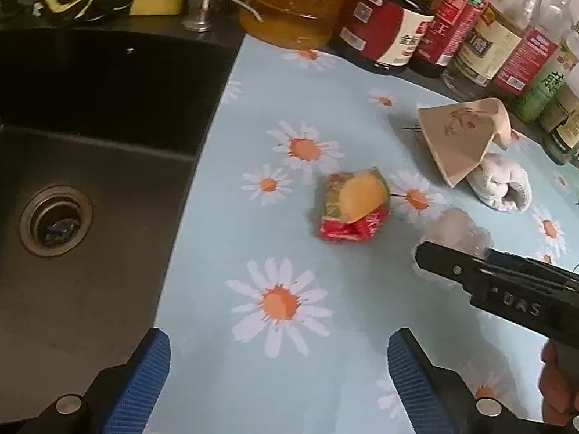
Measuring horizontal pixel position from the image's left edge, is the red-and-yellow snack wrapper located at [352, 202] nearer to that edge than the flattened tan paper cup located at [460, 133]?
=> Yes
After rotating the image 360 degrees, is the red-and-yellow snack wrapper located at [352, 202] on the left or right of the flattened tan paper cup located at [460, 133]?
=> Left
